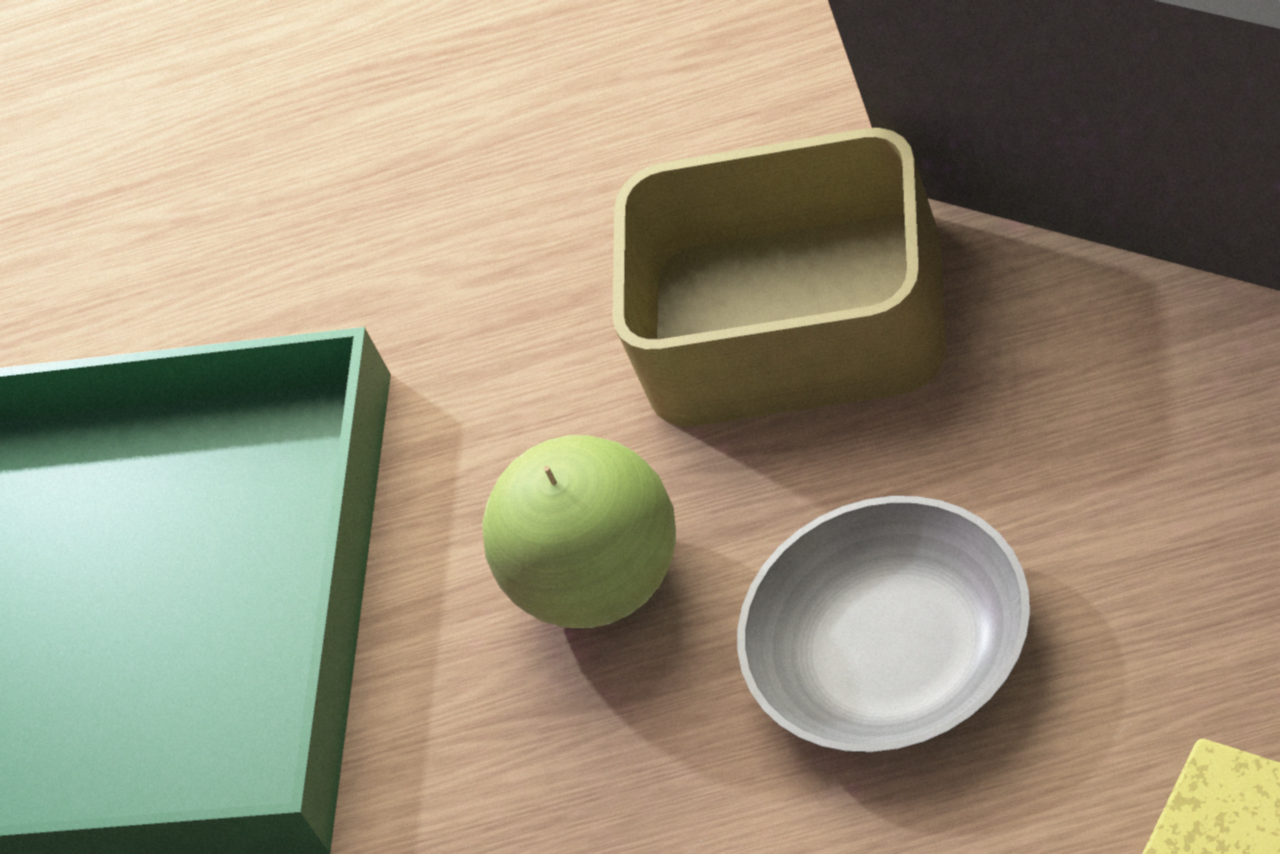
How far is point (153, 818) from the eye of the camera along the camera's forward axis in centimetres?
142.6

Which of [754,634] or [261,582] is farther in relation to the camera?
[261,582]

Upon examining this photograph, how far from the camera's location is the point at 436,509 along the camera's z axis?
1.520 meters

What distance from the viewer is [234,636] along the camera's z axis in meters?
1.507

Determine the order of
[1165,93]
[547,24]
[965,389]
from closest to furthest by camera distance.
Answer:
[1165,93] < [965,389] < [547,24]

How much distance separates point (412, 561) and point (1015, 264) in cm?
27.7

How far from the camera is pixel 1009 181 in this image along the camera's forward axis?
150.0cm

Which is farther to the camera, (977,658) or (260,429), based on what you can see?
(260,429)

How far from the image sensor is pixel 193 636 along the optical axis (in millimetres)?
1513

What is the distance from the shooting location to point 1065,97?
4.689 feet

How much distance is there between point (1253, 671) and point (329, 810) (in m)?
0.363

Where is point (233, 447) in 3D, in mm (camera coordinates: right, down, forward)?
(-173, 9, 1565)

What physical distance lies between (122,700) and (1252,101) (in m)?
0.517

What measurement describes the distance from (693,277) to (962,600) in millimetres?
210

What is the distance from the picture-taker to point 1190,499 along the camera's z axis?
1.423 m

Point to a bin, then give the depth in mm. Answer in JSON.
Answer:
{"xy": [779, 278], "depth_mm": 1537}

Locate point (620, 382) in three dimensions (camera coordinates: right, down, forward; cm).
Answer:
(-0.8, -1.9, 153.2)

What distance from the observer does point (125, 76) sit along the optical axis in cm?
171.5
